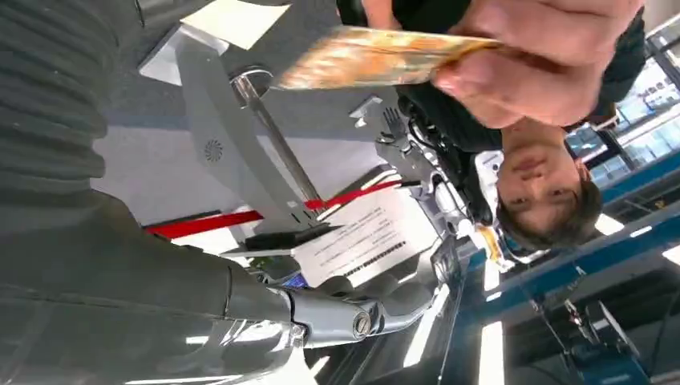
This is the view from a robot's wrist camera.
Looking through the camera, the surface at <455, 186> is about 85 inches away.
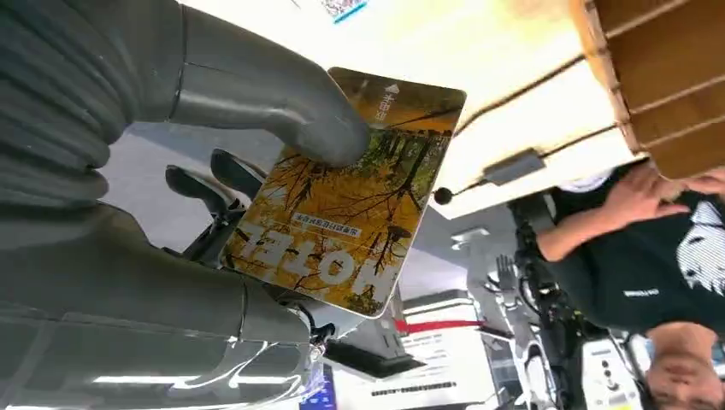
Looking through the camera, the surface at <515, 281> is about 89 inches away.
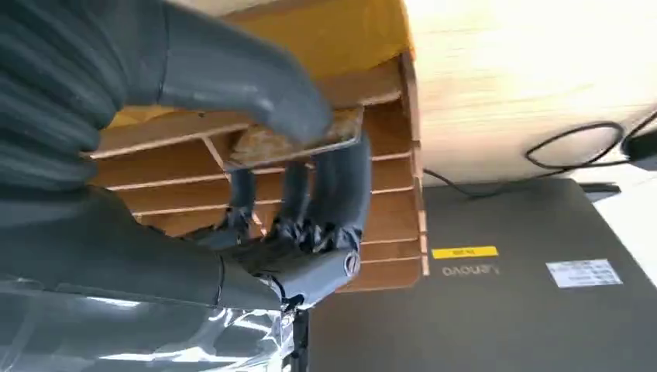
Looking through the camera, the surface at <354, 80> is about 6 inches away.
